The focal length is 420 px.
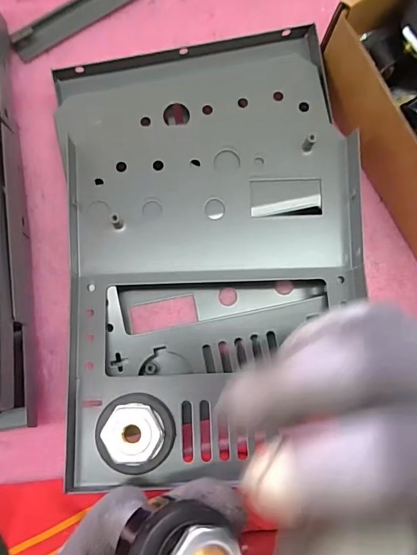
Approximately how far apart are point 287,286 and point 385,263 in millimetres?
61

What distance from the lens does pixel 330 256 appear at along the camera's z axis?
237 mm

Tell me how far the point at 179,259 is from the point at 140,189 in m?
0.043

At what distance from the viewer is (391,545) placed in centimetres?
11.3

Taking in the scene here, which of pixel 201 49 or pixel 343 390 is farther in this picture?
pixel 201 49

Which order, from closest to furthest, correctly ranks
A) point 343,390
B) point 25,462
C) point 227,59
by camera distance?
point 343,390
point 25,462
point 227,59

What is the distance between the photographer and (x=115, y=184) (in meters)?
0.235

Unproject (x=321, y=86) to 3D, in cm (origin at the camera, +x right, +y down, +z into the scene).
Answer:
(6.3, -10.6, 25.2)

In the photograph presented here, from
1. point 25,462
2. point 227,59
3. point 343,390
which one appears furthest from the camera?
point 227,59

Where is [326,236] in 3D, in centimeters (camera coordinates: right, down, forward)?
(6.5, -2.2, 23.9)

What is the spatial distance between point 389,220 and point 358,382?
0.181 meters

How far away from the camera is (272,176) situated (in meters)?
0.240

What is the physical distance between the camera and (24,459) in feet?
0.756

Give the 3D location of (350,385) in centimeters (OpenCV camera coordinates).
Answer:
(3.7, 2.8, 10.9)

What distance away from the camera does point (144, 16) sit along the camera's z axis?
0.921 ft

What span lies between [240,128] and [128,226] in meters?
0.082

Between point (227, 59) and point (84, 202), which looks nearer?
point (84, 202)

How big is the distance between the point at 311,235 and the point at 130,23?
177mm

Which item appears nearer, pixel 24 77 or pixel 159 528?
pixel 159 528

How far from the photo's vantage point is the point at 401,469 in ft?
0.298

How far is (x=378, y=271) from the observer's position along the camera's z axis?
260 mm

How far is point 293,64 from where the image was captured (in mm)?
255
